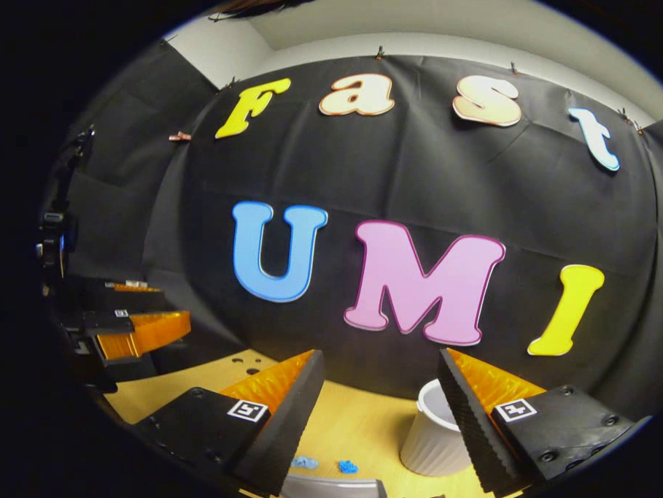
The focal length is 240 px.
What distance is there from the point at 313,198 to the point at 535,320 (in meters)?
0.688

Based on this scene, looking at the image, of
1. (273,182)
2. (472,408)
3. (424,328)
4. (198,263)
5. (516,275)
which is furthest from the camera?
(198,263)

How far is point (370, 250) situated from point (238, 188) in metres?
0.523

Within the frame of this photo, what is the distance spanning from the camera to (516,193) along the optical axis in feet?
1.308

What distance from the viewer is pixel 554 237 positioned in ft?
1.153

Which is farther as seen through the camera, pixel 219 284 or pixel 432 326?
pixel 219 284

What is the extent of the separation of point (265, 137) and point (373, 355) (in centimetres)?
86.2

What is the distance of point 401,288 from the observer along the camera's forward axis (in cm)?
51.9

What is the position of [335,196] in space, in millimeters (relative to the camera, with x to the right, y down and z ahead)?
(8, -156, 606)

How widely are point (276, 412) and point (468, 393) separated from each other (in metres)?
0.087

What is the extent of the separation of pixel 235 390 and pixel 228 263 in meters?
0.744

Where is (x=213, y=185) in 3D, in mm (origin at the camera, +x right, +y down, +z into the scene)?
(-484, -281, 815)

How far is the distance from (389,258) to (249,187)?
523mm

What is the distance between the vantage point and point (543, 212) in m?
0.366

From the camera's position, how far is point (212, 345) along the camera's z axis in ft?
2.814

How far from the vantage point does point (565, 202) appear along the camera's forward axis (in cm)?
33.3

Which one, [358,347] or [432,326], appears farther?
[358,347]

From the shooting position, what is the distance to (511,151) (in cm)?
39.9

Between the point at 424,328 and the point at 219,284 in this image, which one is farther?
the point at 219,284

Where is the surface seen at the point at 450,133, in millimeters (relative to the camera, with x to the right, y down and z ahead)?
(288, -343, 475)

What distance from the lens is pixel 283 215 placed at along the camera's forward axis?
0.676 m

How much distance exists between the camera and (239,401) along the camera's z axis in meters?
0.074

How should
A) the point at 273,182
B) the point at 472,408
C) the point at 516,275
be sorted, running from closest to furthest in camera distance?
the point at 472,408 < the point at 516,275 < the point at 273,182
